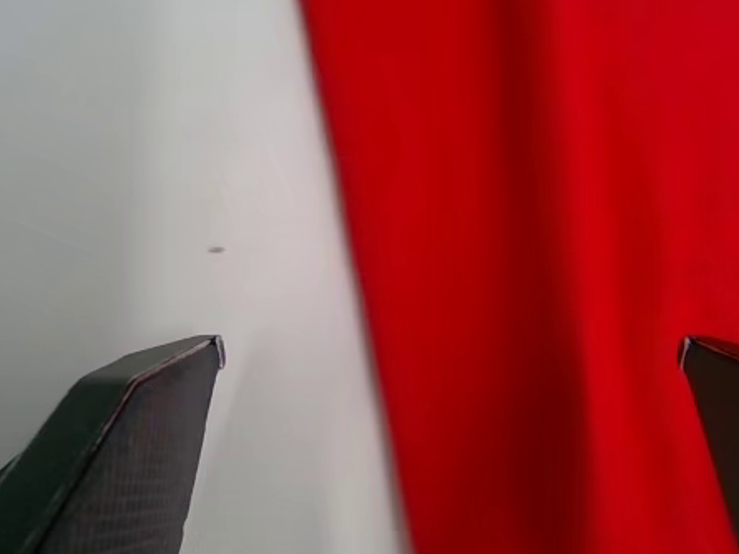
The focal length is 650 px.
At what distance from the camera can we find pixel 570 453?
0.117 meters

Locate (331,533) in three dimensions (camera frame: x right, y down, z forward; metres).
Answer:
(-0.006, 0.043, 0.108)

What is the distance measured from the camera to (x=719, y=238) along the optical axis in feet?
0.497

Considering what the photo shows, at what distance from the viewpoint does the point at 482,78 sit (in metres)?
0.147

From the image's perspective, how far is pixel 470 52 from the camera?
0.149m

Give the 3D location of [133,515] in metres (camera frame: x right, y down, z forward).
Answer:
(-0.026, 0.026, 0.072)

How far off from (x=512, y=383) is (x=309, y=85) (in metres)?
0.075

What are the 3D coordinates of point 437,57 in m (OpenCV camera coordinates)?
(0.016, -0.050, 0.148)

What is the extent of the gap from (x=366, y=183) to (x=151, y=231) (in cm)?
4.3

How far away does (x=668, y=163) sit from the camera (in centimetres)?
15.4

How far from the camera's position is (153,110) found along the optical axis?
0.417 feet

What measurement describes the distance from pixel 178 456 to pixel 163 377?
1.4cm

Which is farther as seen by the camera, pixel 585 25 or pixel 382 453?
pixel 585 25

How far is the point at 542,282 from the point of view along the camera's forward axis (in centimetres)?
13.0

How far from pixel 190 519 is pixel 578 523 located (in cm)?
6.6

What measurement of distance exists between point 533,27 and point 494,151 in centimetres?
3.6

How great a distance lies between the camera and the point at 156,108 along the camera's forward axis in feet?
0.419

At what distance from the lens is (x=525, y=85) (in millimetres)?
147

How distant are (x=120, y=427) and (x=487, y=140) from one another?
0.329 ft
